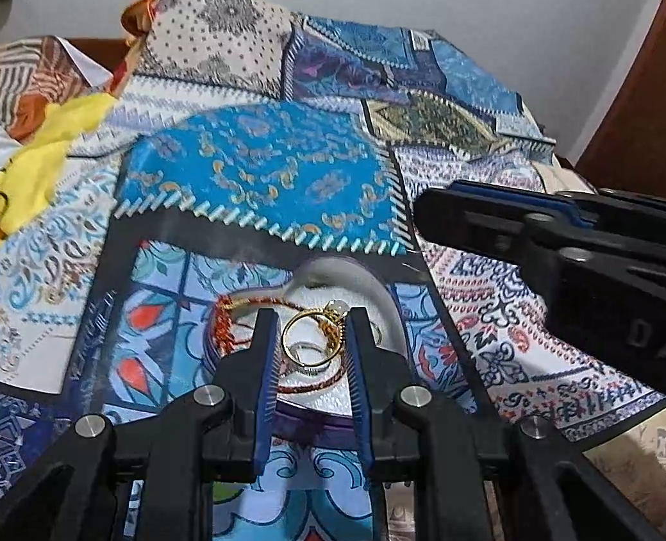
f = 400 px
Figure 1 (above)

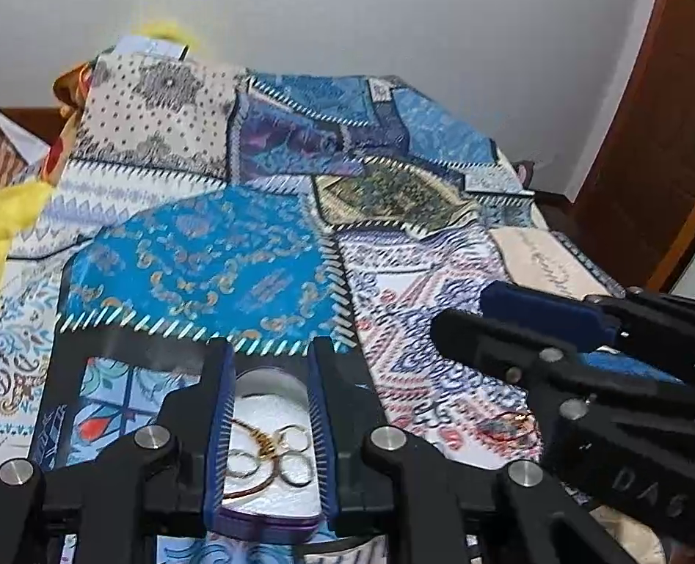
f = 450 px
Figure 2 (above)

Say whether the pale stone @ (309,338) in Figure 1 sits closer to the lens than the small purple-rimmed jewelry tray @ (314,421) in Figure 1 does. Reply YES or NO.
NO
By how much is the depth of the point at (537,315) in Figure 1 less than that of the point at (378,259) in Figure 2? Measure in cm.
19.8 centimeters
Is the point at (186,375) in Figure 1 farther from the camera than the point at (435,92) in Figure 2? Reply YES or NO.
NO
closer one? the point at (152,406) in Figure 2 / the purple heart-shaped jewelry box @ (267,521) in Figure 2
The purple heart-shaped jewelry box @ (267,521) in Figure 2
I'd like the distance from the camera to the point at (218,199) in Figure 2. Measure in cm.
About 44.1 centimeters
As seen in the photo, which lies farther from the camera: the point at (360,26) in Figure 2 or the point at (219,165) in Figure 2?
The point at (360,26) in Figure 2
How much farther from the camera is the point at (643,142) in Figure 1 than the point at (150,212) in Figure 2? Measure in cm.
109.6 centimeters
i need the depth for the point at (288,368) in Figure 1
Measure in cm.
About 17.5 centimeters
